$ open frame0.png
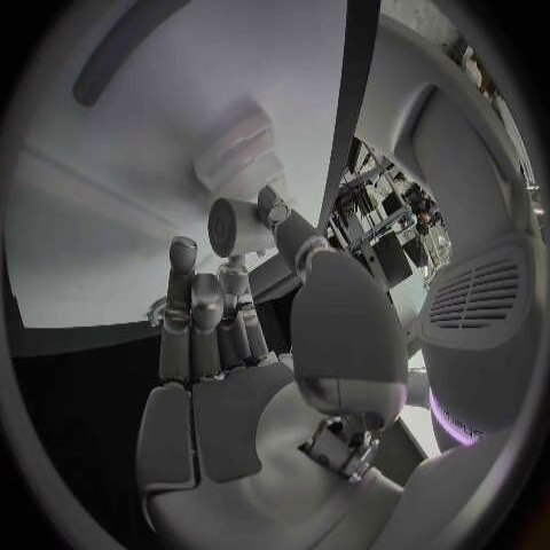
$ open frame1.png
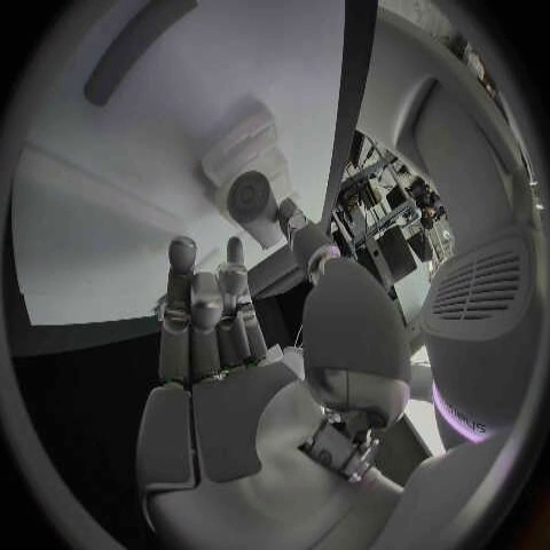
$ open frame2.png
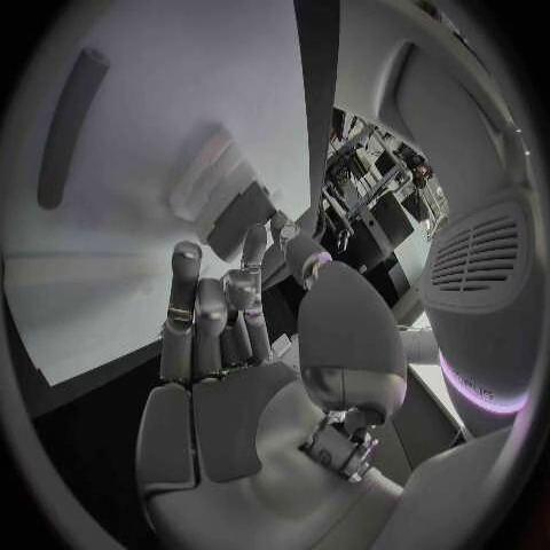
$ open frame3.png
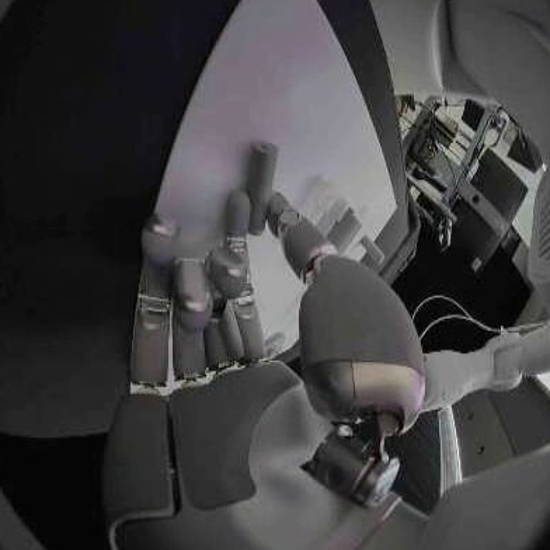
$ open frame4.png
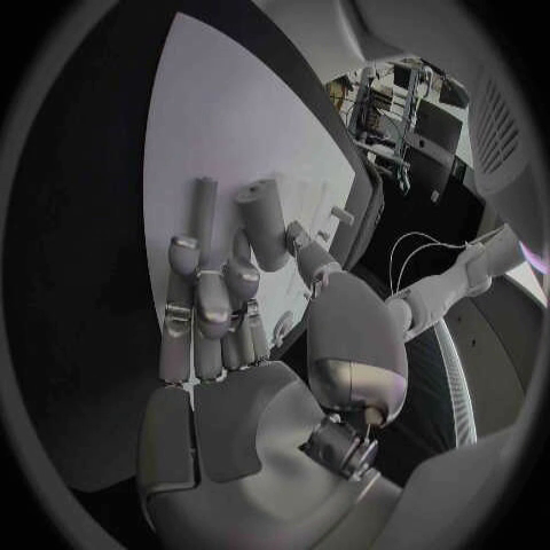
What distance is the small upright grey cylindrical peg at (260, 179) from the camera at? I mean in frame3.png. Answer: The z-distance from the camera to the small upright grey cylindrical peg at (260, 179) is 10.6 cm.
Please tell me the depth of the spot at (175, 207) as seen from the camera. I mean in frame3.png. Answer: Measured from the camera, the spot at (175, 207) is 9.5 cm away.
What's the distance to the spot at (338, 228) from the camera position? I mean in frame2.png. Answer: The z-distance from the camera to the spot at (338, 228) is 124.2 cm.
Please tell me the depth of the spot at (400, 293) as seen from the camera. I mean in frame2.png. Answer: The spot at (400, 293) is at a depth of 233.2 cm.
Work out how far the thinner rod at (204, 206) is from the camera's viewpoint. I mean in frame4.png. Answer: The distance from the camera to the thinner rod at (204, 206) is 8.8 cm.
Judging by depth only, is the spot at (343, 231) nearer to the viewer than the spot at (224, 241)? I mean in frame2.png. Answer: no
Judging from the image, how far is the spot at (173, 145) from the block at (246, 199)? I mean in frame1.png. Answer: Measured in 3D, the distance from the spot at (173, 145) to the block at (246, 199) is 5.6 cm.
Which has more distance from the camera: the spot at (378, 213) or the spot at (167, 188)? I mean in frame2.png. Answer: Between the spot at (378, 213) and the spot at (167, 188), the one that lies farther from the camera is the spot at (378, 213).
